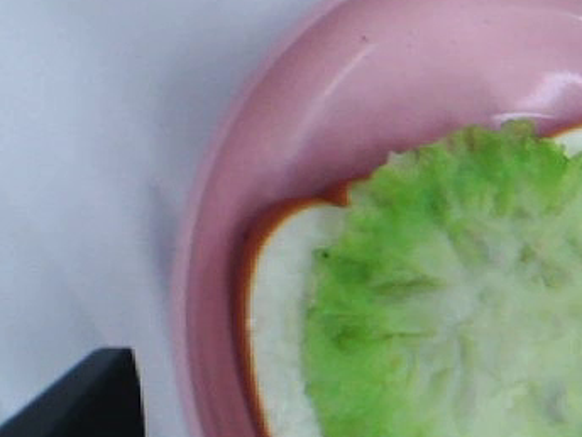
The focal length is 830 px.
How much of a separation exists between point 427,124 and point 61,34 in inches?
4.23

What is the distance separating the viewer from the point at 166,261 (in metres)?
0.241

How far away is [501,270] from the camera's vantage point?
0.222 metres

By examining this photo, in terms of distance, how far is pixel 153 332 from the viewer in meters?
0.239

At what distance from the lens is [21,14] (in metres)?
0.238

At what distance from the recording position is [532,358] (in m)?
0.222

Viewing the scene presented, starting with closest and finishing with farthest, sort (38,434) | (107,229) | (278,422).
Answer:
(38,434) < (278,422) < (107,229)

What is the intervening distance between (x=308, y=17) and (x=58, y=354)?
113 mm

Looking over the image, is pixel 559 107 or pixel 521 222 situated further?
pixel 559 107

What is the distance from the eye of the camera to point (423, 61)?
0.804 feet

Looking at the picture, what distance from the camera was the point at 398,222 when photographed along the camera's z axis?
0.219 metres

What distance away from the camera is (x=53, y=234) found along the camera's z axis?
0.237 m

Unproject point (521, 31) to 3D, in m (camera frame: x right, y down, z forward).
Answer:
(0.070, -0.056, 0.246)

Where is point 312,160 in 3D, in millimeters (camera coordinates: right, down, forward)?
(6, -17, 238)

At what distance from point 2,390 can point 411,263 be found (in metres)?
0.114

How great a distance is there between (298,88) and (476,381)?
0.304 feet

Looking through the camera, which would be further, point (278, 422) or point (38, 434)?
point (278, 422)

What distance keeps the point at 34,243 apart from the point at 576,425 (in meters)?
0.156

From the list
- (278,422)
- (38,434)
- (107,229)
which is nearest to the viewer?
(38,434)

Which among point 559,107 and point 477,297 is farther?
point 559,107

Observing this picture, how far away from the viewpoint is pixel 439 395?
21.8cm

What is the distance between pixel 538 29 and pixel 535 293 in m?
0.081

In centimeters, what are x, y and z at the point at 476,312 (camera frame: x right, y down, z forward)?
(4.9, 2.5, 22.1)
